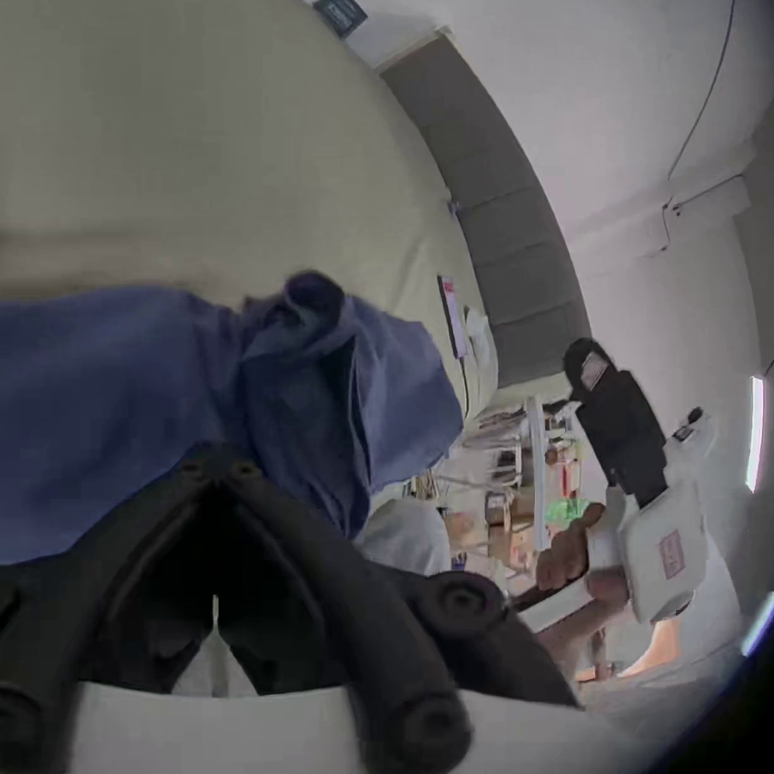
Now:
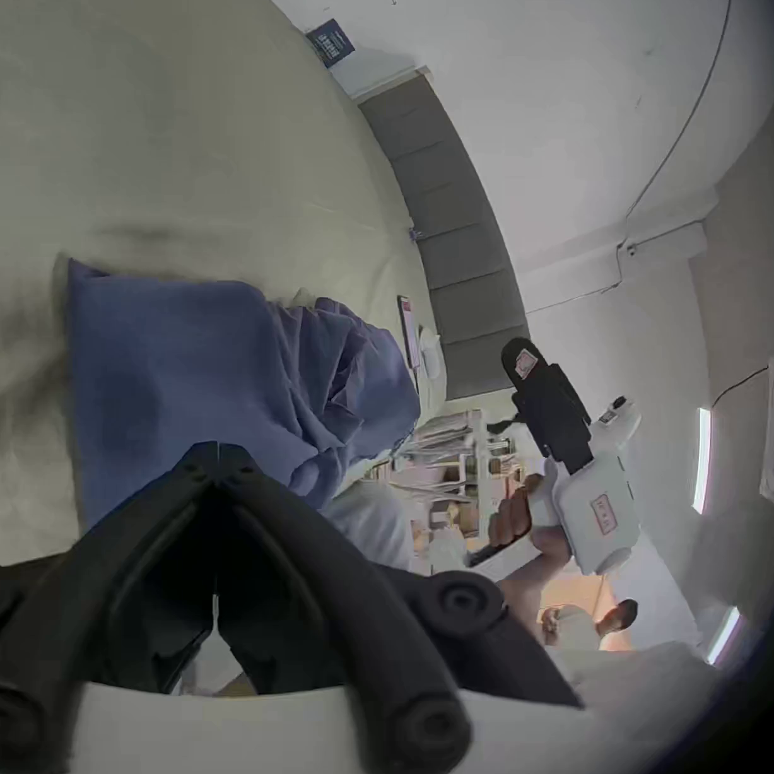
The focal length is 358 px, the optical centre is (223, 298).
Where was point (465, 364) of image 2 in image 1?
[517, 348]
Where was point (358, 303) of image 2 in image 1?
[385, 292]
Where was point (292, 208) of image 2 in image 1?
[282, 183]
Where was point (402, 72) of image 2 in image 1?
[422, 35]
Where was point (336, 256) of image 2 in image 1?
[351, 237]
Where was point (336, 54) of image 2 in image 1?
[349, 23]
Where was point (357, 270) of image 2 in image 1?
[381, 253]
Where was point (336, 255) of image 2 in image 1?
[351, 236]
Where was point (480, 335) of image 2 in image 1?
[533, 313]
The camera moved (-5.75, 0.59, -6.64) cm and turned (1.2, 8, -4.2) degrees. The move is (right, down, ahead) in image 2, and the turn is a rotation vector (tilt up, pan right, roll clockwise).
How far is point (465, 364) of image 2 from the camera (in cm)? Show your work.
Match in image 1: (517, 348)
Lens distortion: too large to triangulate
Estimated depth ≈ 85.9 cm
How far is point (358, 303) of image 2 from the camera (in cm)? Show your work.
Match in image 1: (385, 292)
Lens distortion: too large to triangulate
Estimated depth ≈ 46.7 cm
